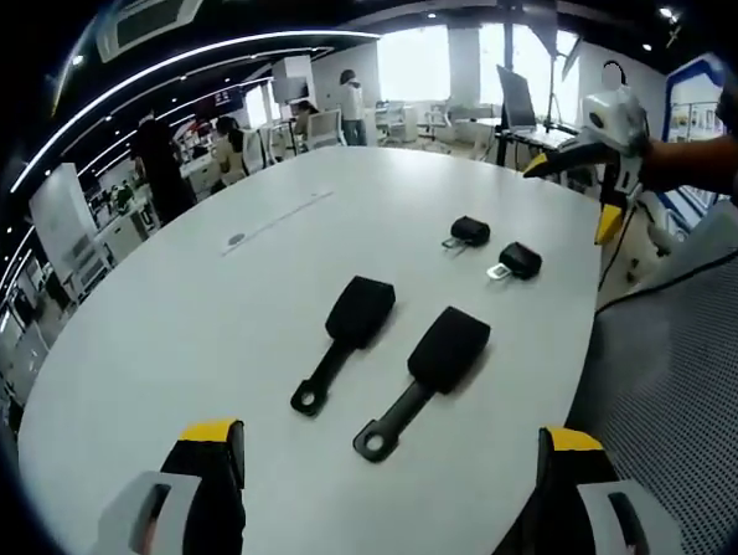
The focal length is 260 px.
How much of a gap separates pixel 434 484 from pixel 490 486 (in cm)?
4.4

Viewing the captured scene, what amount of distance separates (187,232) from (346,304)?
22.01 inches

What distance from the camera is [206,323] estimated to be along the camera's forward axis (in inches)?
11.77

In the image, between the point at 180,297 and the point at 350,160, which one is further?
the point at 350,160

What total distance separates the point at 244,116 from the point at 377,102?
2.329m

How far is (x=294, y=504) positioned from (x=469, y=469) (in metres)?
0.140

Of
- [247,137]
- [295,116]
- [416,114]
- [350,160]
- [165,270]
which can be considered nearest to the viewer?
[165,270]

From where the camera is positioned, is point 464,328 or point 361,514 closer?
point 361,514

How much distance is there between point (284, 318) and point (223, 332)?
83 mm

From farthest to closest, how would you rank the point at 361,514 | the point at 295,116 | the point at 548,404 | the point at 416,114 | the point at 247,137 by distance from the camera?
the point at 416,114 > the point at 295,116 > the point at 247,137 > the point at 548,404 > the point at 361,514

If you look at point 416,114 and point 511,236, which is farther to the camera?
point 416,114

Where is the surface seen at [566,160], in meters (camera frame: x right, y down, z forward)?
(0.245, -0.157, 0.242)

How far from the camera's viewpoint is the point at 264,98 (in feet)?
12.183

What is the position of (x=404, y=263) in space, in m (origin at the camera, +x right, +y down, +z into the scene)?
(0.048, -0.018, 0.347)

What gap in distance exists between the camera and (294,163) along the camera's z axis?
0.862 metres

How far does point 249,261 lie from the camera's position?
40.1cm

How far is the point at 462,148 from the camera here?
3.411 m

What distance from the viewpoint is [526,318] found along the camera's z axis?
0.253 metres

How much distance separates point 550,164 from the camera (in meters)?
0.256

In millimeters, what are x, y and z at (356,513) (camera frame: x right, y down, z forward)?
(-13, 171, 135)

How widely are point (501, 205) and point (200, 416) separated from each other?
1.905 ft

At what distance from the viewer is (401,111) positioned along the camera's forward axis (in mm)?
3653

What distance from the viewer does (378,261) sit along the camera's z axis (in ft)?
1.170
